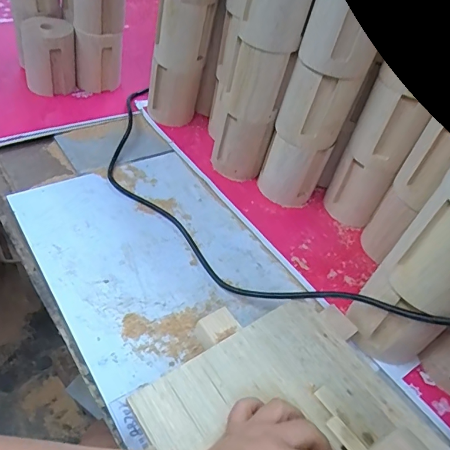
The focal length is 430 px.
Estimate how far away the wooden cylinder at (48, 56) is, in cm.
70.3
